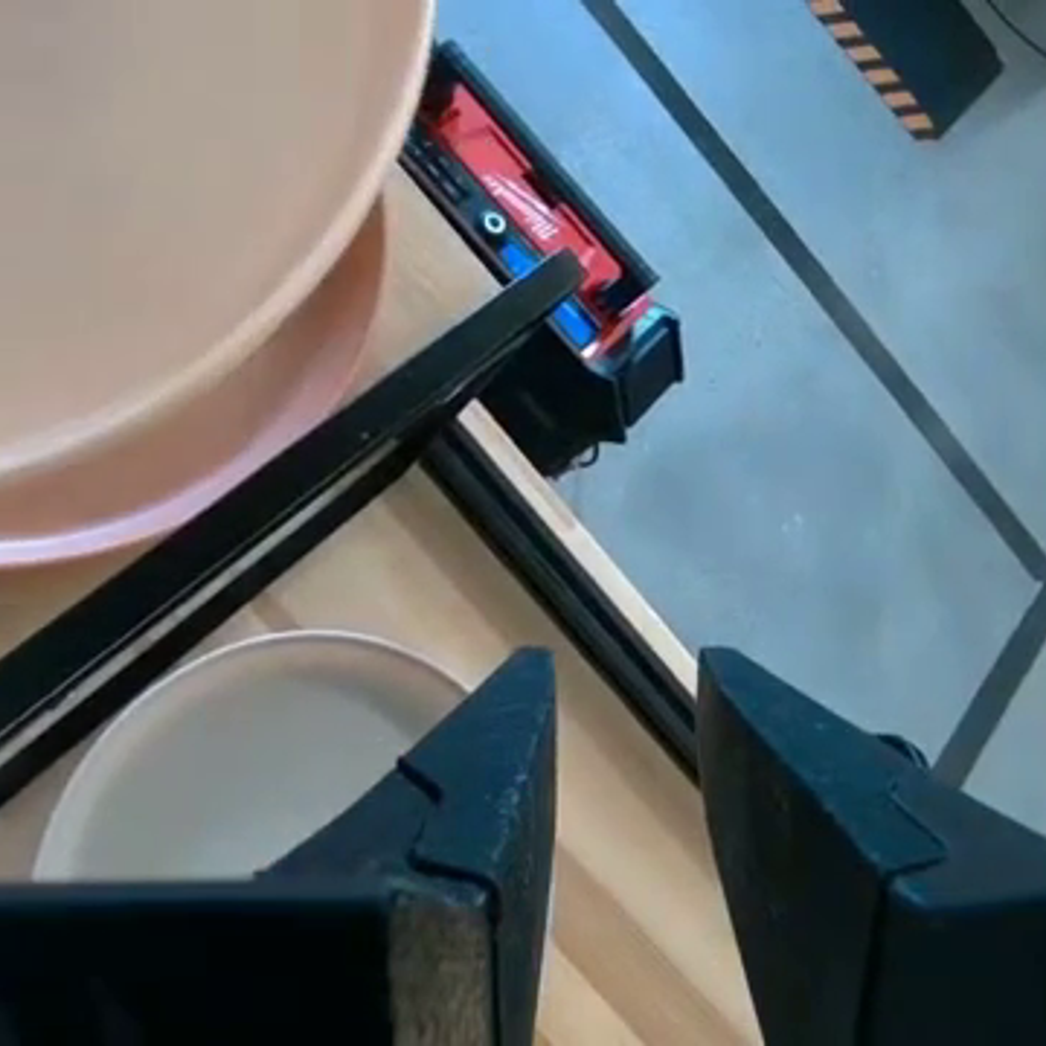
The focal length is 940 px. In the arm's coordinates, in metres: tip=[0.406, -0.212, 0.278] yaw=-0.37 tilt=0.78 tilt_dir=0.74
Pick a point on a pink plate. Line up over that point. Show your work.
Pink plate: pixel (103, 504)
Spot straight below the gripper: (271, 789)
Error right in the image: about -0.066 m
Error up in the image: about 0.056 m
Image right, in the arm's axes = (cos(yaw), sin(yaw)) = (cos(-0.37), sin(-0.37)) = (0.932, -0.362)
Image up, in the arm's axes = (-sin(yaw), cos(yaw)) = (0.362, 0.932)
Move = error right * image right + error up * image up = -0.066 * (0.932, -0.362) + 0.056 * (0.362, 0.932) = (-0.041, 0.076) m
Goal = tip + move = (0.406, -0.212) + (-0.041, 0.076) = (0.365, -0.136) m
Length of the move = sqrt((-0.041)^2 + 0.076^2) = 0.086 m
Lined up before the move (within 0.02 m)? 0.086 >= 0.02, so no
